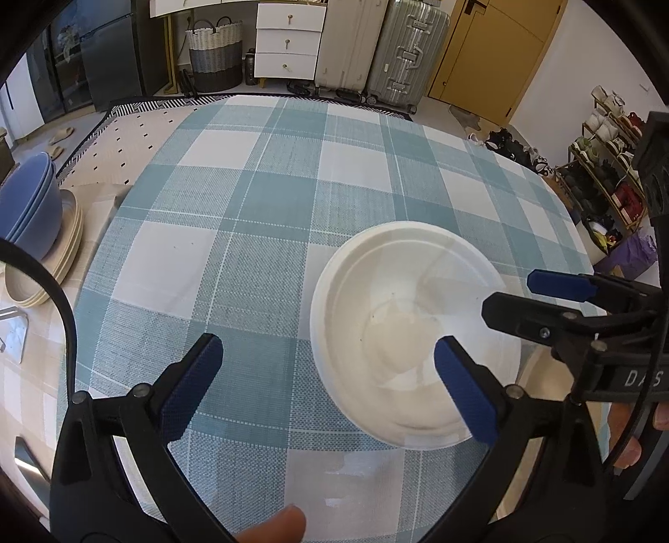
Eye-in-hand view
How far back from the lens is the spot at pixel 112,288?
16.8 centimeters

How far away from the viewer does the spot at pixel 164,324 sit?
16.6 centimeters

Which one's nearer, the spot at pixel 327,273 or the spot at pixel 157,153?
The spot at pixel 327,273

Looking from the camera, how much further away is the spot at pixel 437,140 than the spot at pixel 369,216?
13.0 centimeters

